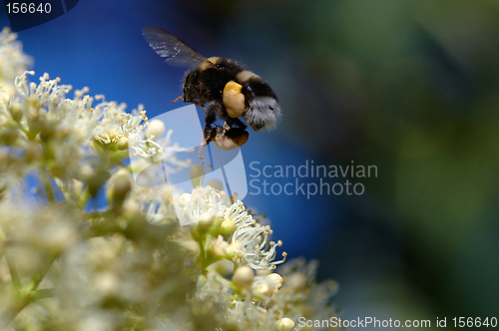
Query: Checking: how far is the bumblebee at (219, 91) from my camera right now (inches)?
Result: approx. 3.5 inches
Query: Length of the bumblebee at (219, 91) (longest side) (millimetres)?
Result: approx. 21 millimetres
